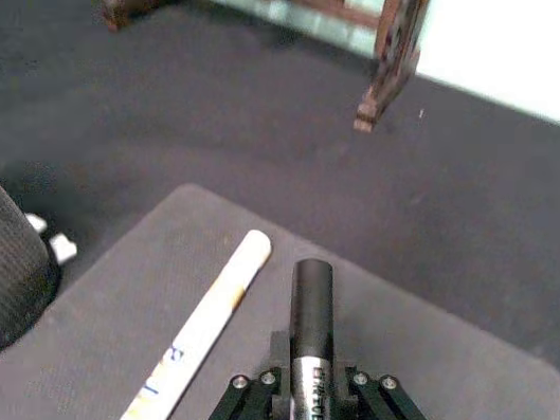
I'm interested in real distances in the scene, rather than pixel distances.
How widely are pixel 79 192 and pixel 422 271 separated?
8.21 inches

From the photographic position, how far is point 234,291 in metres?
0.209

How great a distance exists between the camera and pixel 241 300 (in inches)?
8.31

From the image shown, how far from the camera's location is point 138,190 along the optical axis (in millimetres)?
259

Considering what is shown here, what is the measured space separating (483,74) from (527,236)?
152mm

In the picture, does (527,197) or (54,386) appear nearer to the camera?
(54,386)

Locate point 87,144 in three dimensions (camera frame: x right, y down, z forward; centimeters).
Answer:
(-13.1, -4.5, 28.6)

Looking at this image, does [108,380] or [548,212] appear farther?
[548,212]

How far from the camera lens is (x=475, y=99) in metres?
0.333

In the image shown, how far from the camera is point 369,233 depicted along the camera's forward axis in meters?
0.243

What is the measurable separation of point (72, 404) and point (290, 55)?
0.306 meters

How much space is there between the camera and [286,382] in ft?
0.459

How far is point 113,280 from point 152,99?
160 millimetres

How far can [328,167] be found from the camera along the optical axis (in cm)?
27.7

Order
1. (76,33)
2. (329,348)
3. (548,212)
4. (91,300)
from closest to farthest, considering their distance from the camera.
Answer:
(329,348) → (91,300) → (548,212) → (76,33)

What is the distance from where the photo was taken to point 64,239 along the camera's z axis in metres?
0.234

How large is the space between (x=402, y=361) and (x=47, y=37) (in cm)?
39.0

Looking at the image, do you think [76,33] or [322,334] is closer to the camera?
[322,334]

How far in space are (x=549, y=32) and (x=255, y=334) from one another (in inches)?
11.27

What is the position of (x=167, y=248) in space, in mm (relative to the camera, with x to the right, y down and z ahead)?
(-61, 21, 230)

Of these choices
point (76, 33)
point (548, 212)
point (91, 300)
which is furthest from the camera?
point (76, 33)

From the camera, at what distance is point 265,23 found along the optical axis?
1.317 feet

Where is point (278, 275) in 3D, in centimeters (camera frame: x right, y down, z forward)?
(0.0, 3.5, 22.1)
